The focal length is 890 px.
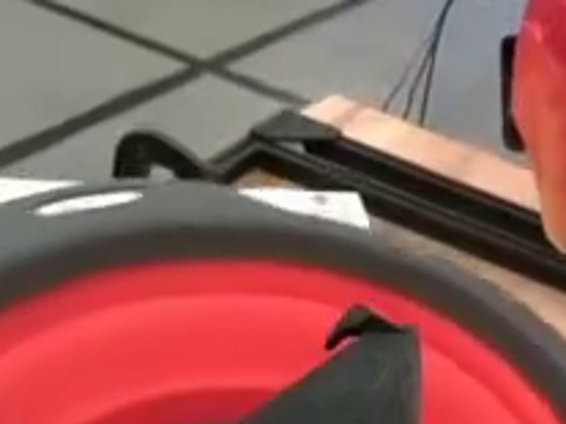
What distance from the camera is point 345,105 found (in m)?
0.903

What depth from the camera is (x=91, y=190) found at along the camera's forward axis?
30.7cm

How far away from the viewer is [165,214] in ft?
0.986

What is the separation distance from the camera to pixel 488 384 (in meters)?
0.281

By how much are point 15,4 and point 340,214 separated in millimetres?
2945

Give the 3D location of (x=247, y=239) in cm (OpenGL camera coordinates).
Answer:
(-1.0, -0.9, -30.8)

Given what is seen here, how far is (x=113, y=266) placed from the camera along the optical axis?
0.972ft

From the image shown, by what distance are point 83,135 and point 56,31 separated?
67.8 centimetres

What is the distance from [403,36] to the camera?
11.430 feet

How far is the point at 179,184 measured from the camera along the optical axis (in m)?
0.317

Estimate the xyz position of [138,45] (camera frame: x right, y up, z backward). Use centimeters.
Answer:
(-44.5, 54.4, -306.5)

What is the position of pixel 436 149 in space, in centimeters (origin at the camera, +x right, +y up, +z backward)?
(14.9, 6.1, -84.8)

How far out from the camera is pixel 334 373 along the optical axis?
0.090 meters

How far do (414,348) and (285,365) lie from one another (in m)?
0.216

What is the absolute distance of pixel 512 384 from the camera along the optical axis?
27.5cm

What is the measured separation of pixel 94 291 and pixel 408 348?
211 millimetres

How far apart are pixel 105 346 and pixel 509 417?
128mm
